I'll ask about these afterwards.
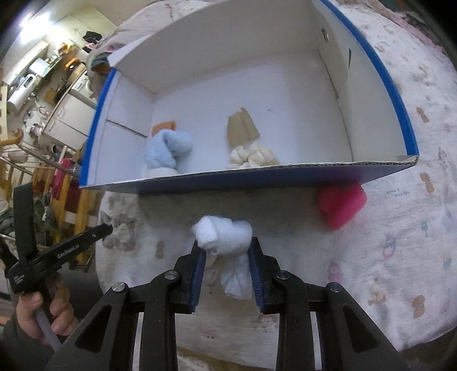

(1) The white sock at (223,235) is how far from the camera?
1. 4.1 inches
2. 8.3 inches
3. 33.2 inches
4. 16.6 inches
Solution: 1.
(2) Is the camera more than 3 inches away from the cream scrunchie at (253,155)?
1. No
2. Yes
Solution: 2.
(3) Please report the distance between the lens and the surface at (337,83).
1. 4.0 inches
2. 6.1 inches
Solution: 2.
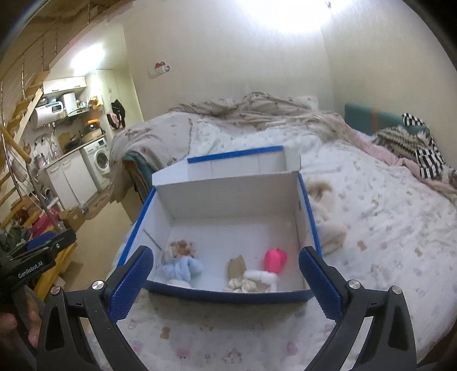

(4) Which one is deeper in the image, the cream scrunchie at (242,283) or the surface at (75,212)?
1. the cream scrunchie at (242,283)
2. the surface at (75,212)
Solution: 2.
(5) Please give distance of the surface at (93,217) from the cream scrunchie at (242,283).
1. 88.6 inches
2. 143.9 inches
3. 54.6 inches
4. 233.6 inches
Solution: 1.
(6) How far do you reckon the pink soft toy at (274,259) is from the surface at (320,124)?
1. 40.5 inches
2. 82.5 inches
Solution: 1.
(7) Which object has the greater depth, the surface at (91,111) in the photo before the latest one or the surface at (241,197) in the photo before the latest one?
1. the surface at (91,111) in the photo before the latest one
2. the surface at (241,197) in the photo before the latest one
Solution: 1.
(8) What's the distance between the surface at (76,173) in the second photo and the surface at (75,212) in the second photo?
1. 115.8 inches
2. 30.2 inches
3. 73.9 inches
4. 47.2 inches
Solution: 2.
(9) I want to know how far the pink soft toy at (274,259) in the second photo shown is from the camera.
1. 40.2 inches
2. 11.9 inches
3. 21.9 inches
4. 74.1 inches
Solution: 2.
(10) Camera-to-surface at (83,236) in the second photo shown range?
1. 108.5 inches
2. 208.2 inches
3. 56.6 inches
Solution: 3.
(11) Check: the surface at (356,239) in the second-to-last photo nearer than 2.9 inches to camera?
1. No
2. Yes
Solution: 1.
